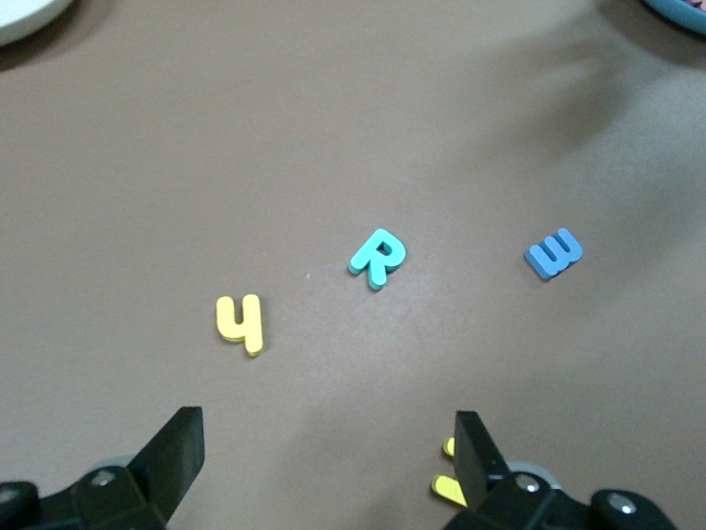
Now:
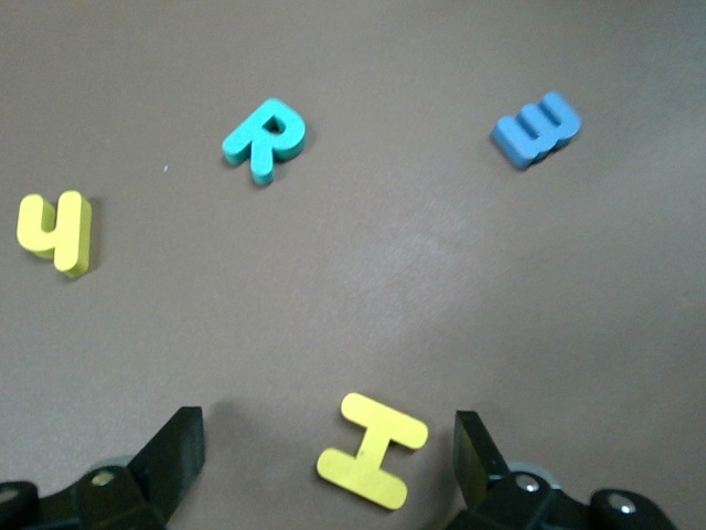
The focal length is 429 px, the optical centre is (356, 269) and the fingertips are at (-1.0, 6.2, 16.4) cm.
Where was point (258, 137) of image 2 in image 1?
[374, 257]
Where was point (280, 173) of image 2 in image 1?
[387, 282]
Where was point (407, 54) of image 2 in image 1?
[465, 198]
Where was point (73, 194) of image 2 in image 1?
[253, 297]
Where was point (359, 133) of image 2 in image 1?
[438, 254]
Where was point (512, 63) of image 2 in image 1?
[535, 205]
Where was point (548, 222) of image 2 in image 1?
[564, 318]
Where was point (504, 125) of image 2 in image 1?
[533, 250]
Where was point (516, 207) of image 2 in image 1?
[542, 306]
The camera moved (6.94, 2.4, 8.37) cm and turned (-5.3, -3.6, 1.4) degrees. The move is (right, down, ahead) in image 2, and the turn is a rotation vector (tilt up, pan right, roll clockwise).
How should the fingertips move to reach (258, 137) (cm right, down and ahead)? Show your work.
In image 1: (374, 257)
Lens distortion: small
Corrected for the turn = (374, 257) rotated by (5.3, 3.6, -1.4) degrees = (401, 216)
Shift in x = 401 − 258 = 143 px
Pixels from centre = 401 − 356 = 45 px
Depth = (focal length × move right − pixels from centre × move ahead) / shift = (429 × 6.94 − 45 × 8.37) / 143 = (2977.26 − 376.65) / 143 = 2600.61 / 143 = 18.2 cm
Right of the camera = (x − centre x) × depth / focal length = (258 − 356) × 18.2 / 429 = -4.2 cm
Down from the camera = (y − centre y) × depth / focal length = (137 − 269) × 18.2 / 429 = -5.6 cm
Offset = (right, down, depth) − fingertips = (-4.2, -5.6, 18.2) − (-1.0, 6.2, 16.4) = (-3.2, -11.8, 1.8) cm
Between the fingers? no
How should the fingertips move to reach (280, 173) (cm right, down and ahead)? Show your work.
In image 1: (387, 282)
Lens distortion: small
Corrected for the turn = (387, 282) rotated by (5.3, 3.6, -1.4) degrees = (414, 241)
Shift in x = 414 − 280 = 134 px
Pixels from centre = 414 − 356 = 58 px
Depth = (focal length × move right − pixels from centre × move ahead) / shift = (429 × 6.94 − 58 × 8.37) / 134 = (2977.26 − 485.46) / 134 = 2491.8 / 134 = 18.6 cm
Right of the camera = (x − centre x) × depth / focal length = (280 − 356) × 18.6 / 429 = -3.3 cm
Down from the camera = (y − centre y) × depth / focal length = (173 − 269) × 18.6 / 429 = -4.2 cm
Offset = (right, down, depth) − fingertips = (-3.3, -4.2, 18.6) − (-1.0, 6.2, 16.4) = (-2.3, -10.4, 2.2) cm
Between the fingers? no
